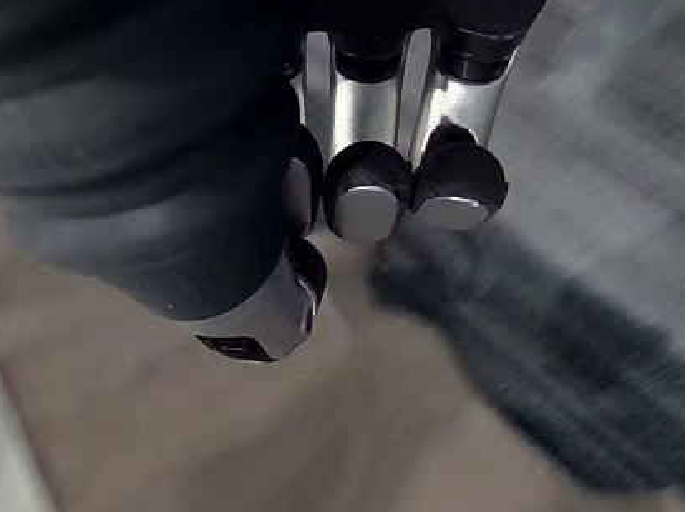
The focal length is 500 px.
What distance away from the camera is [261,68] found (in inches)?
2.23

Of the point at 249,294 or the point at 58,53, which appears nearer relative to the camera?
the point at 58,53

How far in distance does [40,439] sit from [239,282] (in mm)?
252

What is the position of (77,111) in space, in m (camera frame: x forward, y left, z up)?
(0.047, 0.026, 0.014)

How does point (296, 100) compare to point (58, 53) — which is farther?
point (296, 100)

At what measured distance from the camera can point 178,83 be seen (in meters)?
0.049

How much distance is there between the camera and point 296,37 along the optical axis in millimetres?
62

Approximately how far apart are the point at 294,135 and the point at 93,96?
2.9 cm

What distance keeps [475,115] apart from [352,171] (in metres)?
0.038

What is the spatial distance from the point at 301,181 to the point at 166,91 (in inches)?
2.32

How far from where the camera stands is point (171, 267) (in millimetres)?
63

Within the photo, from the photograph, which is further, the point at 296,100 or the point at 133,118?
the point at 296,100

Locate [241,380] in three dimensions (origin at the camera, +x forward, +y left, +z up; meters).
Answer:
(0.362, 0.075, -0.092)

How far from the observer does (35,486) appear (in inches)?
9.16

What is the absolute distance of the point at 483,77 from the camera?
0.121m

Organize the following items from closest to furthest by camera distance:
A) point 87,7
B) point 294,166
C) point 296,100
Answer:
1. point 87,7
2. point 296,100
3. point 294,166

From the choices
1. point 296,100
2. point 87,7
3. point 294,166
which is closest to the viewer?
point 87,7

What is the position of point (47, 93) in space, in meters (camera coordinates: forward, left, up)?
(0.045, 0.028, 0.015)

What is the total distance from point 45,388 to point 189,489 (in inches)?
4.16

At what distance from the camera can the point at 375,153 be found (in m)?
0.120

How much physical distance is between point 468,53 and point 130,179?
8.7 cm

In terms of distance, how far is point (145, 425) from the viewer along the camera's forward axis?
0.293 meters

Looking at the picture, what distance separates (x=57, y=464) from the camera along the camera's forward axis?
24.7 centimetres
